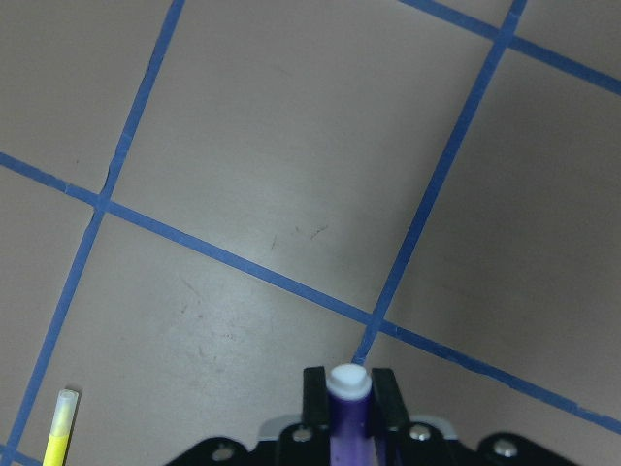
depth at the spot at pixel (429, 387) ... 368 millimetres
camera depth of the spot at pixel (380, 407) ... 127 millimetres
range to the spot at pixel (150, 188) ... 366 millimetres
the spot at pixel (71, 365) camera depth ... 383 millimetres
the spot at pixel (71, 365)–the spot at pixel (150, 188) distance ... 168 millimetres
